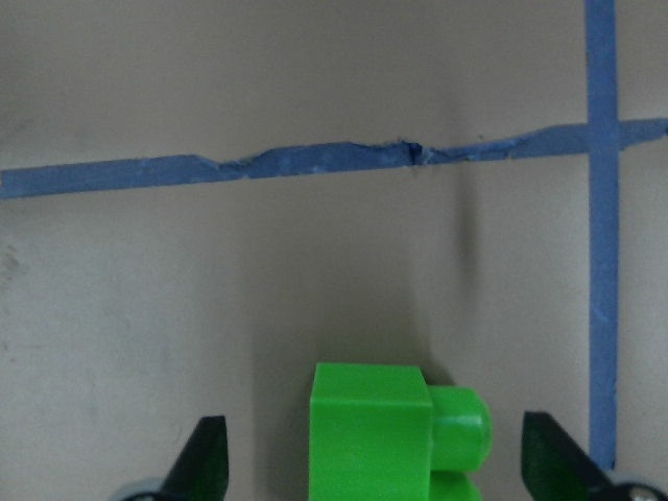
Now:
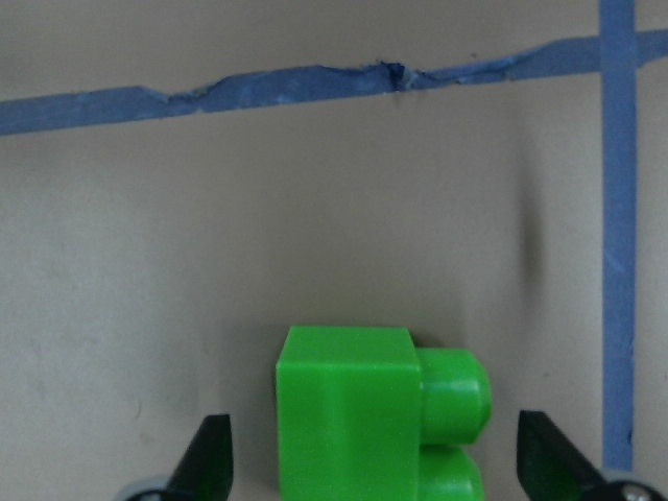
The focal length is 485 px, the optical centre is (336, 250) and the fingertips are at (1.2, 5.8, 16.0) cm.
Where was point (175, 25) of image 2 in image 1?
[228, 105]
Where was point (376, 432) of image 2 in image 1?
[394, 459]
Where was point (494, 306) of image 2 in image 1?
[494, 348]
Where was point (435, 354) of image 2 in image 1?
[444, 391]
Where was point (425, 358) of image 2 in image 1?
[435, 395]
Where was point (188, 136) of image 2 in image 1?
[235, 197]
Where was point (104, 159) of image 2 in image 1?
[161, 215]
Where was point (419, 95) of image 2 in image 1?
[433, 169]
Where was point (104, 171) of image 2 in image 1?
[161, 226]
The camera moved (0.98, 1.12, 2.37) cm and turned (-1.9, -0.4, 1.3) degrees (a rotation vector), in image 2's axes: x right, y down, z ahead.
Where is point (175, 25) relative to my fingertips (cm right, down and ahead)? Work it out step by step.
Match in image 1: (228, 105)
Lens distortion: small
Without the rotation = (228, 105) rotated by (1.9, 0.4, -1.3) degrees = (227, 90)
Parallax in y = 90 − 25 = 65 px
Pixels from centre = 90 − 250 = -160 px
Depth = (focal length × move down − pixels from centre × move ahead) ÷ parallax = (485 × 1.12 − (-160) × 2.37) ÷ 65 = (543.2 − (-379.2)) ÷ 65 = 922.4 ÷ 65 = 14.2 cm
Right of the camera = (x − centre x) × depth ÷ focal length = (175 − 336) × 14.2 ÷ 485 = -4.7 cm
Down from the camera = (y − centre y) × depth ÷ focal length = (25 − 250) × 14.2 ÷ 485 = -6.6 cm
Offset = (right, down, depth) − fingertips = (-4.7, -6.6, 14.2) − (1.2, 5.8, 16.0) = (-5.9, -12.4, -1.8) cm
Between the fingers? no
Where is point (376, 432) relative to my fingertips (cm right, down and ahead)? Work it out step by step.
Match in image 1: (394, 459)
Lens distortion: small
Without the rotation = (394, 459) rotated by (1.9, 0.4, -1.3) degrees = (401, 439)
Parallax in x = 401 − 376 = 25 px
Pixels from centre = 401 − 336 = 65 px
Depth = (focal length × move right − pixels from centre × move ahead) ÷ parallax = (485 × 0.98 − 65 × 2.37) ÷ 25 = (475.3 − 154.05) ÷ 25 = 321.25 ÷ 25 = 12.8 cm
Right of the camera = (x − centre x) × depth ÷ focal length = (376 − 336) × 12.8 ÷ 485 = 1.1 cm
Down from the camera = (y − centre y) × depth ÷ focal length = (432 − 250) × 12.8 ÷ 485 = 4.8 cm
Offset = (right, down, depth) − fingertips = (1.1, 4.8, 12.8) − (1.2, 5.8, 16.0) = (-0.1, -1.0, -3.2) cm
Between the fingers? maybe
